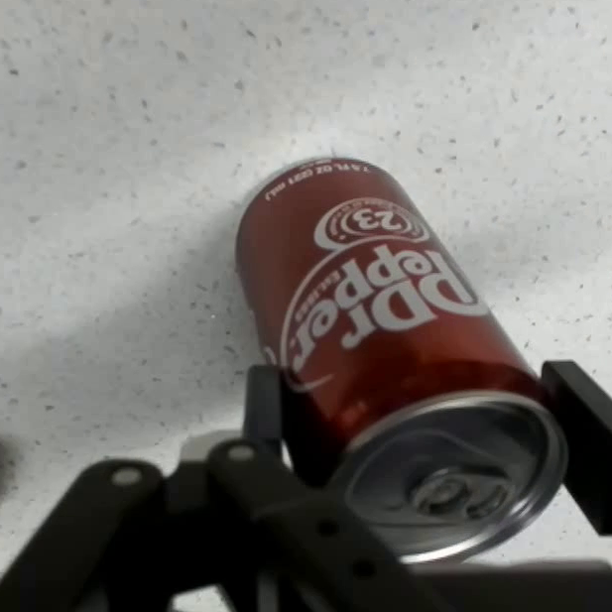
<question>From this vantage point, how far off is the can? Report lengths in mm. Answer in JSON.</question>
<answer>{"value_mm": 136}</answer>
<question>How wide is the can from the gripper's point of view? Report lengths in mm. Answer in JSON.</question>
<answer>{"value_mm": 48}</answer>
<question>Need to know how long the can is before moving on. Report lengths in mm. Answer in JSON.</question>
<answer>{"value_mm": 113}</answer>
